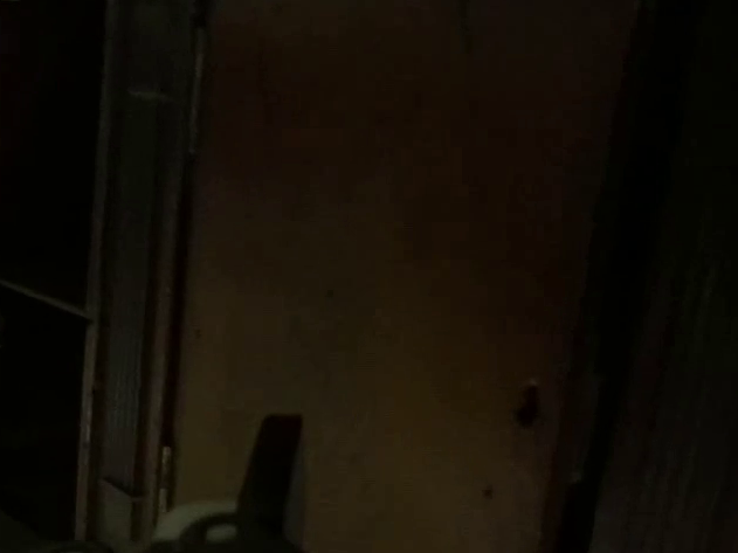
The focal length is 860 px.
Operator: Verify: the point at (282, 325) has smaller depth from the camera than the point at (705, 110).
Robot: no
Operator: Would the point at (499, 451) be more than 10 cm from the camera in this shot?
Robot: yes
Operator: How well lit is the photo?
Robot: It is very dimly lit, so most details are hard to make out.
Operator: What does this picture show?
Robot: It shows a very dark view of a flat brownish panel that looks like a door, with a frame along its left side and a dark object in front of it near the bottom.
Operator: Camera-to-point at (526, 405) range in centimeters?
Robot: 20.1
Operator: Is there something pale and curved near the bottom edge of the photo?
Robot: Yes, there is.
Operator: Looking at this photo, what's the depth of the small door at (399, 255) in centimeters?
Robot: 22.7
